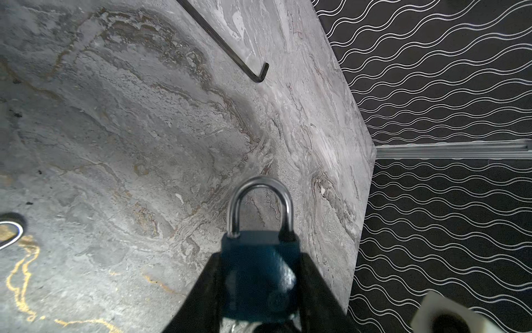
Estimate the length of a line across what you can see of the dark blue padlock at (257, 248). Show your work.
Actual span ~ 3.5 cm
Endpoints: (221, 247), (299, 251)
Apparent span = sqrt((299 - 221)**2 + (251 - 247)**2) = 78 px
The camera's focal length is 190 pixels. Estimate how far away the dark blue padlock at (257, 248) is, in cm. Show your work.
Depth = focal length * actual span / apparent span = 190 * 3.5 / 78 = 8.5 cm
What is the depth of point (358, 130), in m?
0.60
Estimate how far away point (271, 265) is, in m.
0.08
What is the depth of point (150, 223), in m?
0.20
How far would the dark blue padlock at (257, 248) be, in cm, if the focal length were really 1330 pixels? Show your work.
Depth = focal length * actual span / apparent span = 1330 * 3.5 / 78 = 59.7 cm
